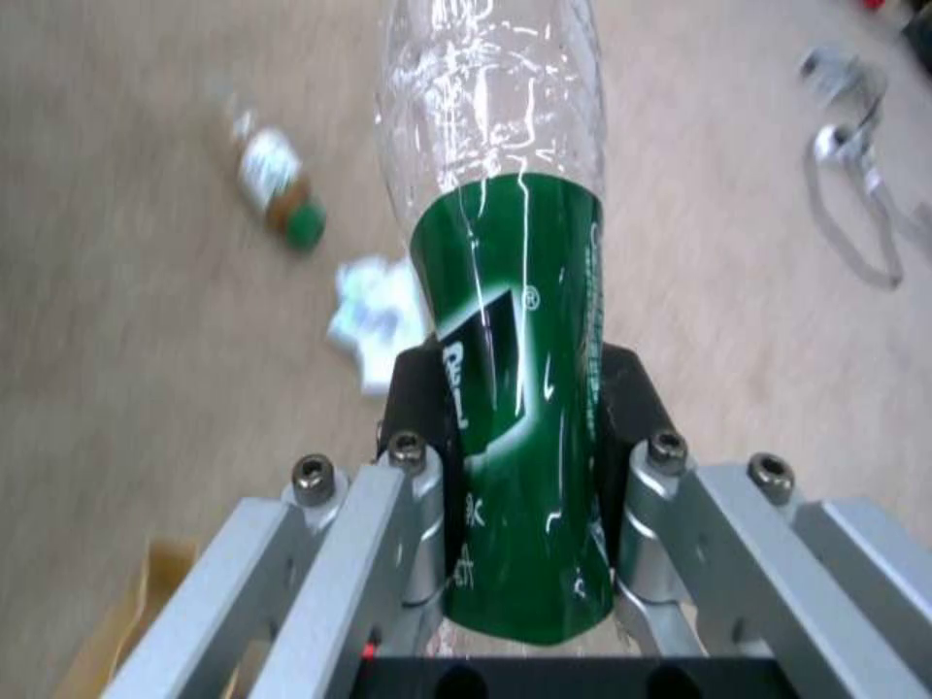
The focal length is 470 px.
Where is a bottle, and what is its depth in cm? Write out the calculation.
Pixel: (273, 178)
Edge pixels: (226, 95), (312, 246)
Size in pixels = √((312 − 226)² + (246 − 95)²) = 174 px
Actual size ≈ 18.0 cm
Distance from the camera = focal length × actual size / size in pixels = 470 × 18.0 / 174 = 48.6 cm
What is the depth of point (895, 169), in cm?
136.9
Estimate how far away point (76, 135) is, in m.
0.44
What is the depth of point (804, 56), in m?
1.44
